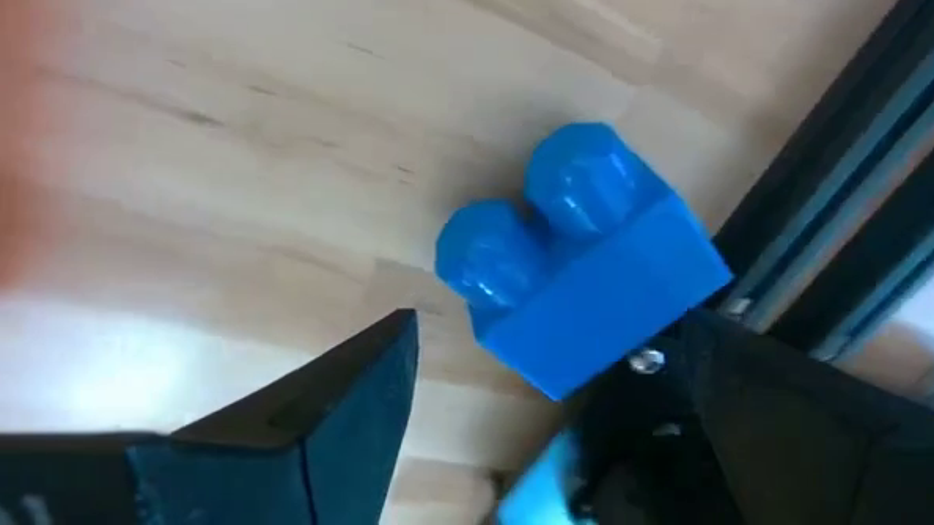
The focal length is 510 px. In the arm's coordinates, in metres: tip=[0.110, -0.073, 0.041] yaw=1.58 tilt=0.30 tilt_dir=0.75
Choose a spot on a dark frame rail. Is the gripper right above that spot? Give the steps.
Dark frame rail: at (876, 195)
Spot straight below the gripper: (523, 256)
Error right in the picture ≈ 0.126 m
Error up in the picture ≈ -0.003 m
Picture right, in the arm's axes = (cos(yaw), sin(yaw)) = (cos(1.58), sin(1.58)) = (-0.009, 1.000)
Picture up, in the arm's axes = (-sin(yaw), cos(yaw)) = (-1.000, -0.009)
Move = error right × picture right + error up × picture up = 0.126 × (-0.009, 1.000) + (-0.003) × (-1.000, -0.009) = (0.002, 0.126) m
Goal = tip + move = (0.110, -0.073) + (0.002, 0.126) = (0.112, 0.053) m
Length of the move = √(0.002² + 0.126²) = 0.126 m
Lined up (within 0.02 m)? 0.126 ≥ 0.02, so no
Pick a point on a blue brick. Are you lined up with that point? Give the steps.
Blue brick: at (585, 266)
Spot straight below the gripper: (523, 256)
Error right in the picture ≈ 0.016 m
Error up in the picture ≈ -0.002 m
Picture right, in the arm's axes = (cos(yaw), sin(yaw)) = (cos(1.58), sin(1.58)) = (-0.009, 1.000)
Picture up, in the arm's axes = (-sin(yaw), cos(yaw)) = (-1.000, -0.009)
Move = error right × picture right + error up × picture up = 0.016 × (-0.009, 1.000) + (-0.002) × (-1.000, -0.009) = (0.002, 0.016) m
Goal = tip + move = (0.110, -0.073) + (0.002, 0.016) = (0.112, -0.057) m
Length of the move = √(0.002² + 0.016²) = 0.016 m
Lined up (within 0.02 m)? 0.016 < 0.02, so yes
